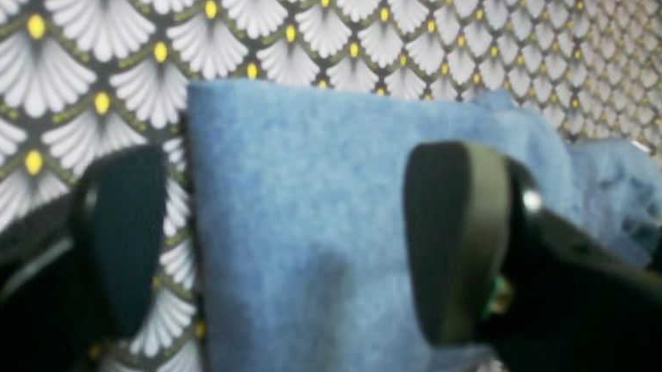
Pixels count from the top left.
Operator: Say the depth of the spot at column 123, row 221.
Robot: The camera is 8.1 cm from the spot at column 123, row 221.
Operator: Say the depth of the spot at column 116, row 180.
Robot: The camera is 7.9 cm from the spot at column 116, row 180.
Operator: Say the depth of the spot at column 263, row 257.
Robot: The camera is 15.5 cm from the spot at column 263, row 257.
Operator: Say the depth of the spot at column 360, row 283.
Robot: The camera is 18.2 cm from the spot at column 360, row 283.
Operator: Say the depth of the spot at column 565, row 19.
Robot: The camera is 38.2 cm from the spot at column 565, row 19.
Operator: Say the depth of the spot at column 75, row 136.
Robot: The camera is 13.8 cm from the spot at column 75, row 136.
